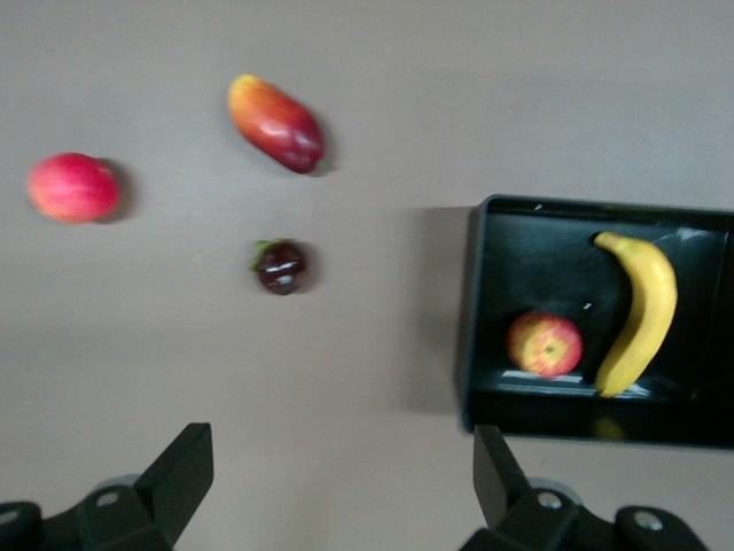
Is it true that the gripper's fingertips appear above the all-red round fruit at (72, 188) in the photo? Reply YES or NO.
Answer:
NO.
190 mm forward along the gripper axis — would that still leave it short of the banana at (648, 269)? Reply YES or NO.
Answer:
YES
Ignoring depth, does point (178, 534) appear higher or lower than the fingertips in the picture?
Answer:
In the picture, point (178, 534) appears lower than the fingertips.
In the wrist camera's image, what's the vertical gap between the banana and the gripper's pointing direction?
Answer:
The end-effector-frame vertical offset from the gripper line to the banana comes out to 47 mm up.
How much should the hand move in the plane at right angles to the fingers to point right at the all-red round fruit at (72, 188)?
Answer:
The sideways and vertical offset from the gripper's axis to the all-red round fruit at (72, 188) is 297 mm left and 131 mm up.
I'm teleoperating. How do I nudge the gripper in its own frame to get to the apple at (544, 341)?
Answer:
In the end effector's frame, the offset from the fingertips to the apple at (544, 341) is 193 mm right, 29 mm down and 304 mm forward.
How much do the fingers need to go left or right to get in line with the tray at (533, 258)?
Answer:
Centering the tool tip on the tray calls for a sideways translation of 201 mm right.
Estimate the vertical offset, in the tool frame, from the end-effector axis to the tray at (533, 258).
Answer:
In the gripper's own frame, the vertical correction needed to align with the tray at (533, 258) is 56 mm up.
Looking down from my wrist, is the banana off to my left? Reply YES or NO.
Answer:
NO
